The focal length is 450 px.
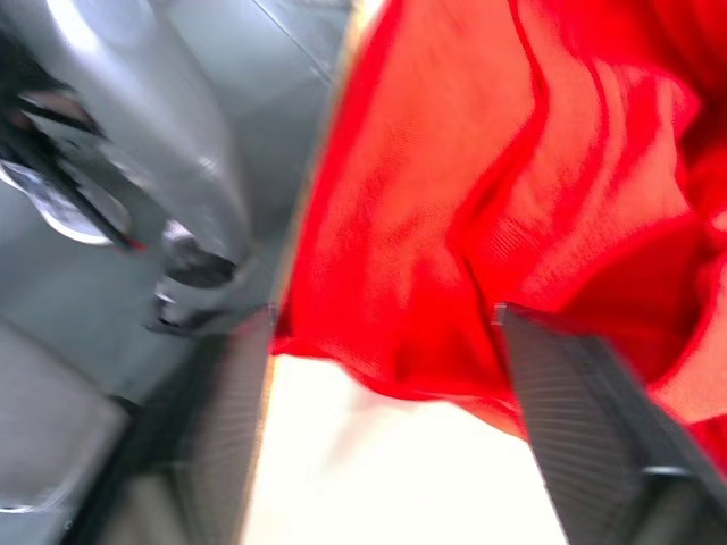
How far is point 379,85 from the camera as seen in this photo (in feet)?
0.426

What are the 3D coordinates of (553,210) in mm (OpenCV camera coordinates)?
(58, -18, 135)

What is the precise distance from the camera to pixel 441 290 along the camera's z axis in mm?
122

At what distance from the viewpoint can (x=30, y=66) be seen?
26.7 cm

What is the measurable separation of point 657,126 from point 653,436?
125mm

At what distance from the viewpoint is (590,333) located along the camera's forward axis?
7.9 centimetres

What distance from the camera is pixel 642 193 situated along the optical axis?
0.454 ft

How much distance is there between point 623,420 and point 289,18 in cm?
117.1

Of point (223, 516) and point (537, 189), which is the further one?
point (537, 189)

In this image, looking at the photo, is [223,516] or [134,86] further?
[134,86]

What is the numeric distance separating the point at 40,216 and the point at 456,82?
90.7 cm

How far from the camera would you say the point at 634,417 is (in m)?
0.062

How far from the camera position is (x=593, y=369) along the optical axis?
0.069 meters

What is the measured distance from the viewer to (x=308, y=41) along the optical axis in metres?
1.026

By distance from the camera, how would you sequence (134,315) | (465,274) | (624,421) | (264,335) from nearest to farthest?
(624,421), (264,335), (465,274), (134,315)

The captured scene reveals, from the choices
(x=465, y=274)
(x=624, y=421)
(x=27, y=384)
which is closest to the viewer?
(x=624, y=421)

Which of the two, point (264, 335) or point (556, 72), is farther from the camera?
point (556, 72)

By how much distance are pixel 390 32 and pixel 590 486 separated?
0.128 metres

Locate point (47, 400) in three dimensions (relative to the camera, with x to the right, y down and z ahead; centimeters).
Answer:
(-18.6, 7.7, 25.9)

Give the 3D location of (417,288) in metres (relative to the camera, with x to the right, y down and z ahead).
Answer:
(0.015, 0.005, 0.121)

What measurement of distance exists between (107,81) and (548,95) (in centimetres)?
27.2

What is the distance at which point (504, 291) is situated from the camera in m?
0.125

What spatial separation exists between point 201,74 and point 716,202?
1.174ft
